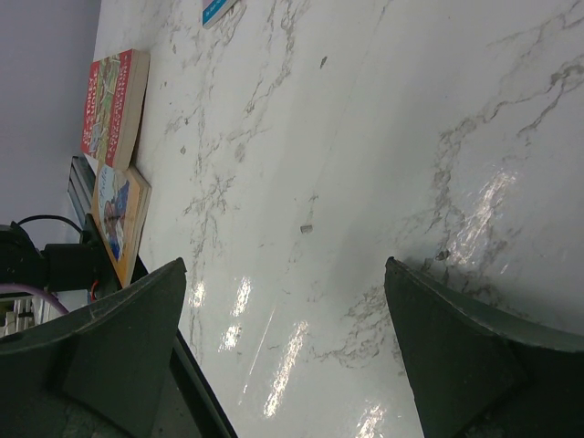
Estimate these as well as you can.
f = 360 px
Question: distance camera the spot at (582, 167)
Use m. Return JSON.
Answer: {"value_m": 0.105}

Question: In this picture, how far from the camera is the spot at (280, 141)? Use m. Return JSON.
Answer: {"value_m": 0.213}

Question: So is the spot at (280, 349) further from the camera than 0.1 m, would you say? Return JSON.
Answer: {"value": true}

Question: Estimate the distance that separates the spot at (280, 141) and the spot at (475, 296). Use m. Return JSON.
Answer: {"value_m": 0.135}

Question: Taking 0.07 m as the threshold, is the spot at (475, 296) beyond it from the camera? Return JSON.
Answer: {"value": true}

